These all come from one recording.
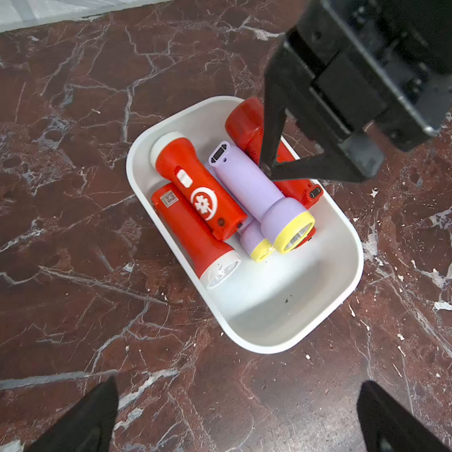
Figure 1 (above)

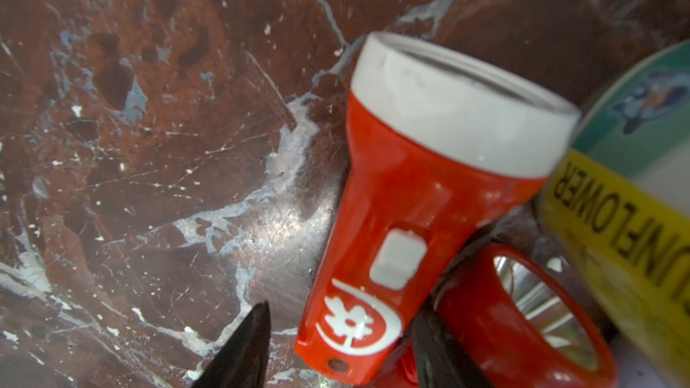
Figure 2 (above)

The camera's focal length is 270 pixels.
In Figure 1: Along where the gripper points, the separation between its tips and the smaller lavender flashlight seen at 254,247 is nineteen centimetres.
